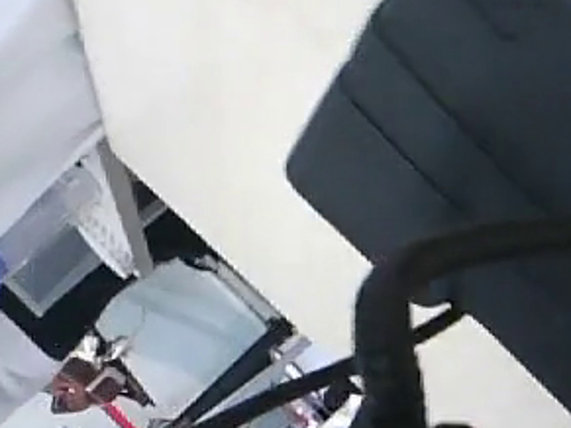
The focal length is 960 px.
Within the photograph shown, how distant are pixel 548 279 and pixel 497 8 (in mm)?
99

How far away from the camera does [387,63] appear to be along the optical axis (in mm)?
268

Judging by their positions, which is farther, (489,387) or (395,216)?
(489,387)

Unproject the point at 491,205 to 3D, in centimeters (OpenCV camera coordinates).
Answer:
(5.9, -0.3, 27.6)

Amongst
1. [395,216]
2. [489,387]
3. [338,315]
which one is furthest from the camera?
[338,315]

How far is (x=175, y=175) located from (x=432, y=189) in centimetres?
51.1

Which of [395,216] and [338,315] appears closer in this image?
[395,216]

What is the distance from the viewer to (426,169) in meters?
0.294

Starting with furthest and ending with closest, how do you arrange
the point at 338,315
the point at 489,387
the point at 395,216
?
the point at 338,315 > the point at 489,387 > the point at 395,216

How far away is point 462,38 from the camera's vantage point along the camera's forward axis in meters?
0.235

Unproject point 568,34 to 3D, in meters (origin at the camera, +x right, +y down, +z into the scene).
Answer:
(0.061, -0.039, 0.208)

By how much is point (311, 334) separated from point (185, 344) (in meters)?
4.074

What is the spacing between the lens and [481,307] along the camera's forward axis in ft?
1.106

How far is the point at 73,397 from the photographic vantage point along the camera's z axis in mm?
4405

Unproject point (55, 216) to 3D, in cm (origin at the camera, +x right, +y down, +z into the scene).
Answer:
(-26.2, 0.5, 114.2)

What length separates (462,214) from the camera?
0.292 metres

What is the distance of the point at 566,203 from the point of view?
24.5 cm

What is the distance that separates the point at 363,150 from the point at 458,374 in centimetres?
30.4

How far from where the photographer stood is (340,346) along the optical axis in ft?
2.501

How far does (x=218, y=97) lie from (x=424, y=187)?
0.300 meters

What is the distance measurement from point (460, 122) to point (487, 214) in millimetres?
34

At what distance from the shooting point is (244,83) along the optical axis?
0.538 metres
